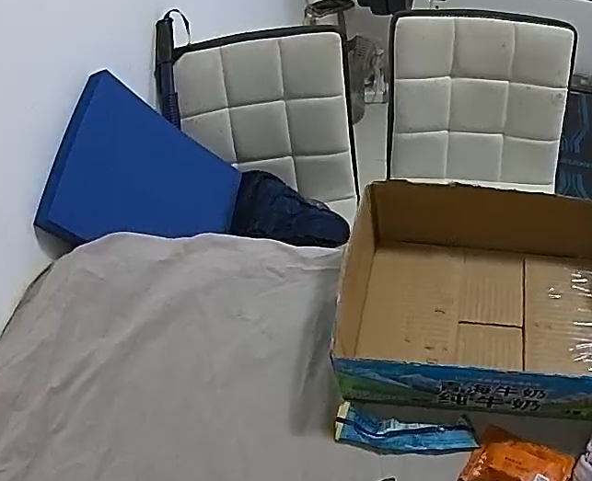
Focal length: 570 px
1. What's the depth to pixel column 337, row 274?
Its depth is about 77.1 centimetres.
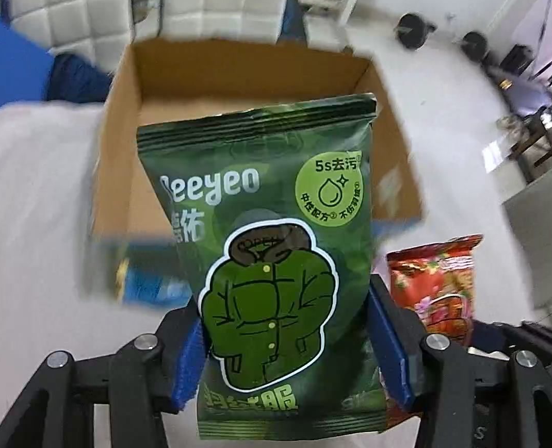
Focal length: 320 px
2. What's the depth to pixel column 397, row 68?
Its depth is about 167.7 centimetres.
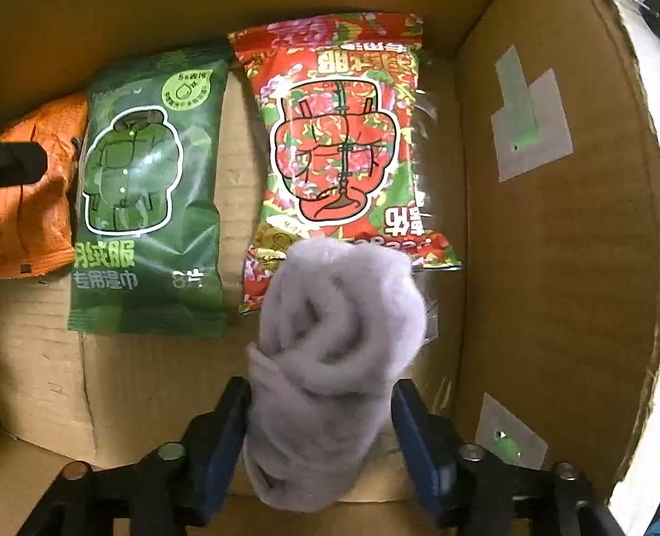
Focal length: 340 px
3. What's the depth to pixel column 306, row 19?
Its depth is about 13.1 centimetres.
